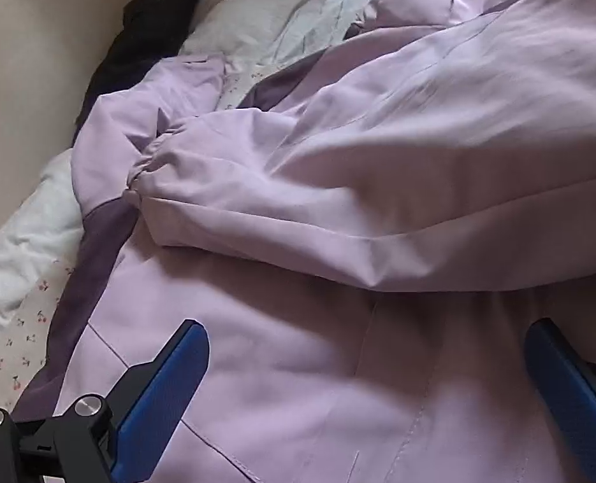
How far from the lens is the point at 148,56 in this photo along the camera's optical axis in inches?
27.99

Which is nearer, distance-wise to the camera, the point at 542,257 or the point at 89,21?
the point at 542,257

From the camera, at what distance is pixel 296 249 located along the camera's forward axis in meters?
0.156

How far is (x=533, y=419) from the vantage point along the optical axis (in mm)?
93

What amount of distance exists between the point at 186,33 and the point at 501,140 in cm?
83.6

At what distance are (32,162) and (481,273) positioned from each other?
95.1cm

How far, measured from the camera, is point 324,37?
51.0cm

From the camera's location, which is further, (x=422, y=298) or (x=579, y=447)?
(x=422, y=298)

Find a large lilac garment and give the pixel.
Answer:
[462,117]

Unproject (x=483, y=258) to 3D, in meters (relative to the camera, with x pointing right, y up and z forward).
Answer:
(0.054, -0.005, 0.105)

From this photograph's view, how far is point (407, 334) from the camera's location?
0.134 m

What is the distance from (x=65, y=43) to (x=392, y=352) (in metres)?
1.045

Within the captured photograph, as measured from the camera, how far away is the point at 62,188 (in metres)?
0.511

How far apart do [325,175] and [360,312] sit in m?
0.060

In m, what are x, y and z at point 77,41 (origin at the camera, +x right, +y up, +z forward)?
(-0.592, 0.488, 0.793)

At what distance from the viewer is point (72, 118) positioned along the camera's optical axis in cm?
80.7

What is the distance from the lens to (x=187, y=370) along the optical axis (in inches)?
4.28

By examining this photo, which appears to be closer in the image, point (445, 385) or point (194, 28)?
point (445, 385)
